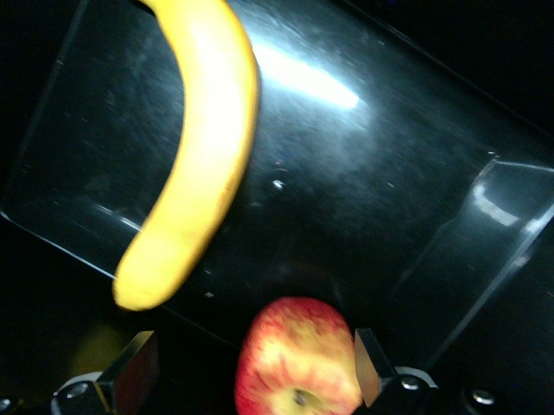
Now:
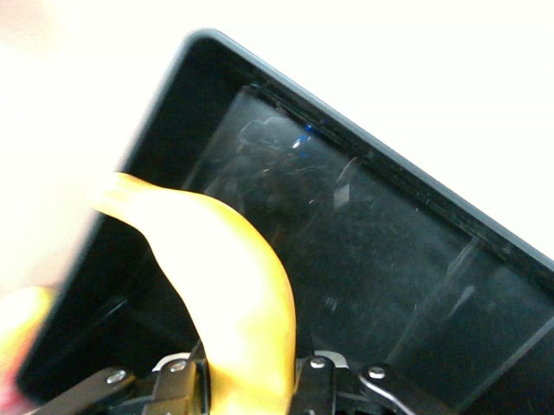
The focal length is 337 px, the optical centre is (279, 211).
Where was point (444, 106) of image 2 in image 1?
out of view
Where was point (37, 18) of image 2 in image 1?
out of view
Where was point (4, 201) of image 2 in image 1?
out of view
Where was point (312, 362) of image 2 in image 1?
on the gripper
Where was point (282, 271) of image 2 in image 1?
moved
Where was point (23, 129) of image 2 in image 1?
out of view
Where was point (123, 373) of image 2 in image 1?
on the gripper
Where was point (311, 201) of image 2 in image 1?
hidden
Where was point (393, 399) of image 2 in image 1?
on the gripper
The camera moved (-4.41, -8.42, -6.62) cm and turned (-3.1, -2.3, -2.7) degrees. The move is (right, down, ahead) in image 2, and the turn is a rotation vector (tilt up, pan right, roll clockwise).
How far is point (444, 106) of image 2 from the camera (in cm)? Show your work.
Same point in image 1: out of view, so can't triangulate
Depth by eye ≈ 22.8 cm
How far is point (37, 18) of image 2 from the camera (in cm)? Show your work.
Same point in image 1: out of view, so can't triangulate
Depth by eye ≈ 23.9 cm
